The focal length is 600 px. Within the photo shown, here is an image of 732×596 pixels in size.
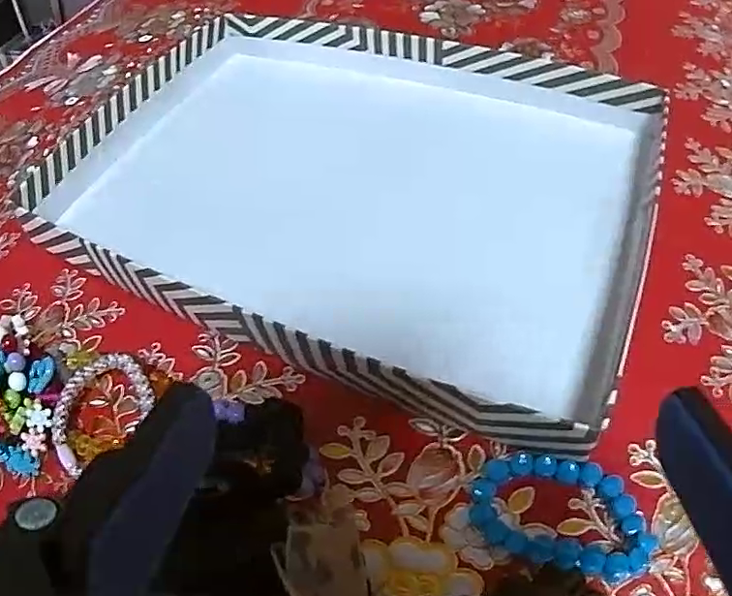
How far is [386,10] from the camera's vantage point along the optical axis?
47.2 cm

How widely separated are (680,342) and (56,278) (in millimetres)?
333

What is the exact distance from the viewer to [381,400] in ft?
0.82

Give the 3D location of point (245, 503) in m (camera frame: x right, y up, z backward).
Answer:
(-0.044, -0.073, -0.200)

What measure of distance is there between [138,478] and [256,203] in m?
0.26

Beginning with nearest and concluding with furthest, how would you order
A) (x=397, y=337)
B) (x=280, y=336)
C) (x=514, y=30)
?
1. (x=280, y=336)
2. (x=397, y=337)
3. (x=514, y=30)

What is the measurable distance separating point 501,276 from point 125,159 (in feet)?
0.85

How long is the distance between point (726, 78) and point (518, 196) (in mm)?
229

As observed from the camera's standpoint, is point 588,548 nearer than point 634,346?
Yes

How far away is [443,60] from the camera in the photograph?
0.36 m

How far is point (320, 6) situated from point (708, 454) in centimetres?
51.0

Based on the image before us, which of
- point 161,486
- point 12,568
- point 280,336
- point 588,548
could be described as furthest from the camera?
point 280,336

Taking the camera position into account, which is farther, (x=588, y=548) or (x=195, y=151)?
(x=195, y=151)

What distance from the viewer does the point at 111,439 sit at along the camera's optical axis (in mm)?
248

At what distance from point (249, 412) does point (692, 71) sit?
0.39m

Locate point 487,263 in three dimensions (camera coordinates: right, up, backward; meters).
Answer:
(0.059, 0.017, -0.284)

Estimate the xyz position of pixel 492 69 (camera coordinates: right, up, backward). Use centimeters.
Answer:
(7.9, 14.4, -35.0)

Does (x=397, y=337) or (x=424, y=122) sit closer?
(x=397, y=337)

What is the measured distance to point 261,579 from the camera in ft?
0.61

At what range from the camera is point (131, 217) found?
33.3 cm

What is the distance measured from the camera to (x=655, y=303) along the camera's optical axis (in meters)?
0.26

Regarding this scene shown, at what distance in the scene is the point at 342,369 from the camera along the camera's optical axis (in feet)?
0.77

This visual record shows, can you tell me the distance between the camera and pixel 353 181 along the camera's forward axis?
33.1 cm
